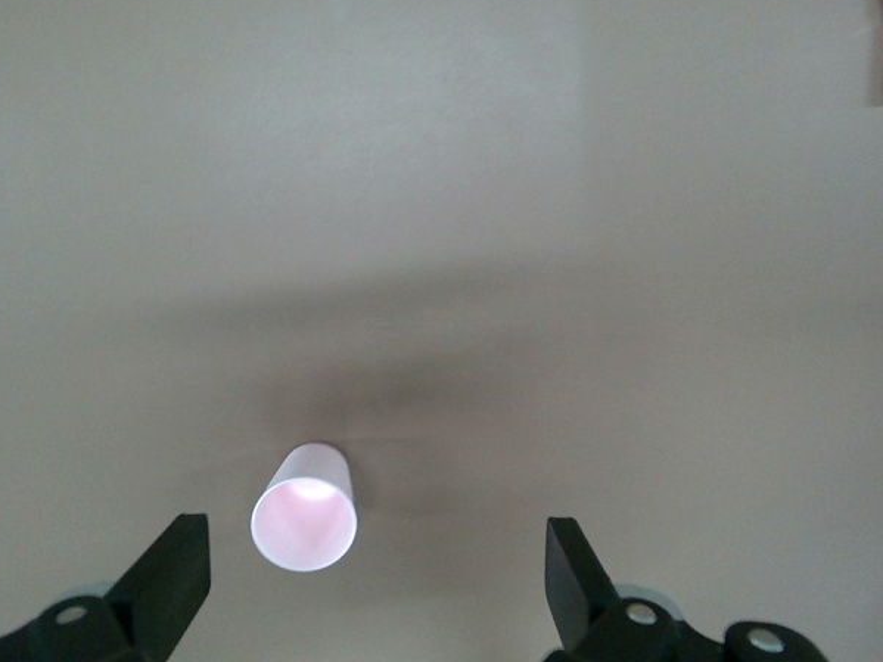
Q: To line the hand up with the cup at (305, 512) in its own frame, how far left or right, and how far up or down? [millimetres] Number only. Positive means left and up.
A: [+82, -130]
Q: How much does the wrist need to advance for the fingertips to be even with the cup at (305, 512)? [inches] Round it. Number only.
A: 12
